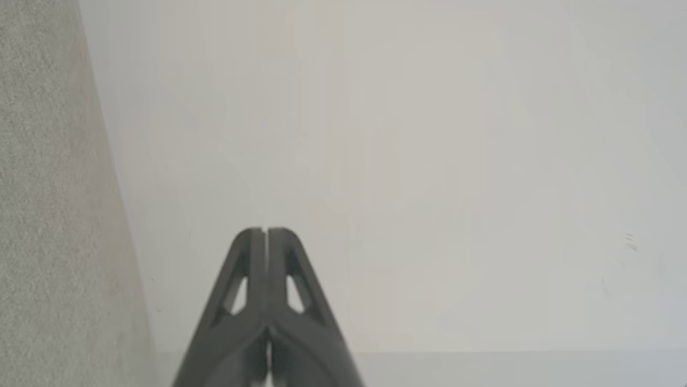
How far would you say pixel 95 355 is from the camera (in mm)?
359

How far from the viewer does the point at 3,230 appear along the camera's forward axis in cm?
23.6

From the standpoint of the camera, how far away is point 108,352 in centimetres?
39.0

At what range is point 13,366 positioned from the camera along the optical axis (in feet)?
0.809
